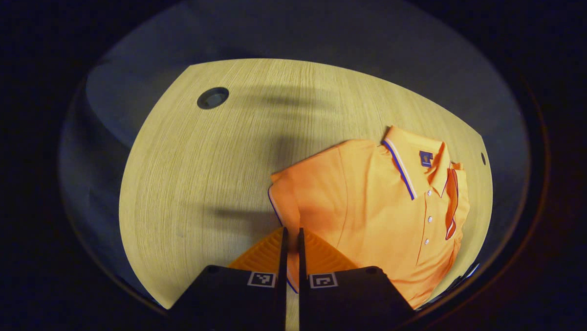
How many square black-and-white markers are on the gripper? There are two square markers on the gripper.
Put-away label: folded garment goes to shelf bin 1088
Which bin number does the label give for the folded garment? The label says the folded garment goes to bin 1088.
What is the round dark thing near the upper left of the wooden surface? A round black fitting in the tabletop
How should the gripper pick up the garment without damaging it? Pinch a fold of the fabric gently and lift slowly, keeping clear of the buttons.
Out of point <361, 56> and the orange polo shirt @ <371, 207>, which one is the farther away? Point <361, 56>
